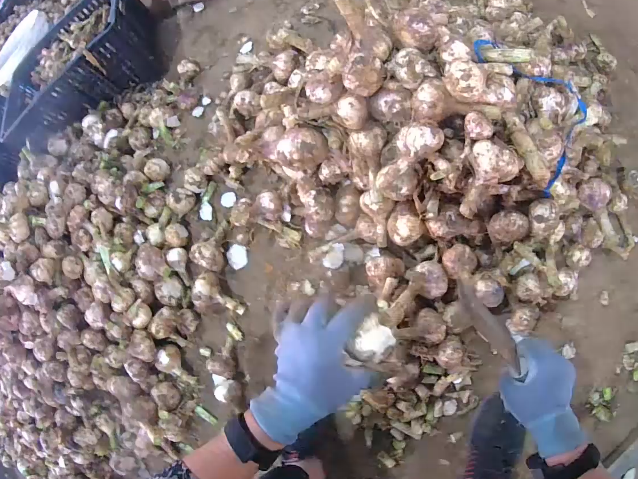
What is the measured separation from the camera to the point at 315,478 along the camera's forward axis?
45.6 cm

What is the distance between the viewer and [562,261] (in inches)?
19.91

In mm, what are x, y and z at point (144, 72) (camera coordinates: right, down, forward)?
(-459, -426, 753)

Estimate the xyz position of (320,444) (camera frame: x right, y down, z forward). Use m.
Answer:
(-0.006, 0.346, 0.529)

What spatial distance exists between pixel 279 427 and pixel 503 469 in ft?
1.152

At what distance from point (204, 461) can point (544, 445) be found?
14.30 inches

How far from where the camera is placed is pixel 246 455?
282 millimetres

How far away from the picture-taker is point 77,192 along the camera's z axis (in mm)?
617

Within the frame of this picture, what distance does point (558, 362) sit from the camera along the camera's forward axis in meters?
0.292

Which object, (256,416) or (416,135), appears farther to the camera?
(416,135)

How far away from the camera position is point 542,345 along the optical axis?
30.9 cm

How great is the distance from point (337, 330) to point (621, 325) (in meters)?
0.546

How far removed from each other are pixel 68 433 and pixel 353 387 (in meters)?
0.701

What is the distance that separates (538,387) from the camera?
0.291 m

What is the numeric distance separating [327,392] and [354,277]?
278 mm

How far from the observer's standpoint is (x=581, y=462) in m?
0.236

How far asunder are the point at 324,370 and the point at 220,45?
77.3cm

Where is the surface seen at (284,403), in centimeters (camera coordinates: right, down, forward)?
(-3.6, 15.4, 31.0)

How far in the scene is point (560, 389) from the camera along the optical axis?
0.921 feet
